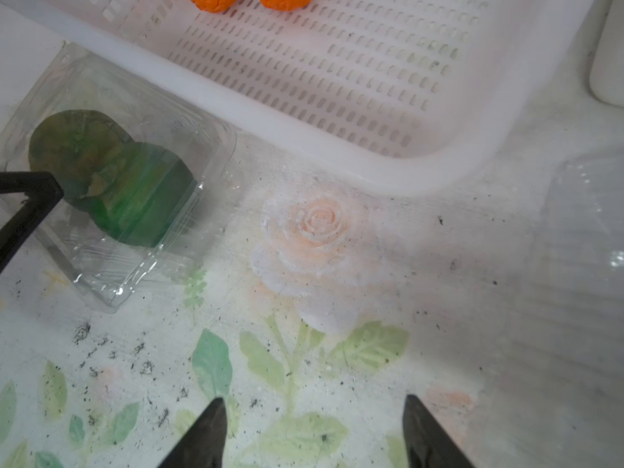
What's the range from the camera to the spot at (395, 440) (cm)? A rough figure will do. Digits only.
17
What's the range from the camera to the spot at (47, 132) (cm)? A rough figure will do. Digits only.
22
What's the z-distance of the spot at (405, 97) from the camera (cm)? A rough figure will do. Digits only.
23
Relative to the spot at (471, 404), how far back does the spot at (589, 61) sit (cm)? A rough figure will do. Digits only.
4
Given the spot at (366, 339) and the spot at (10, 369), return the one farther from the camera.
spot at (10, 369)
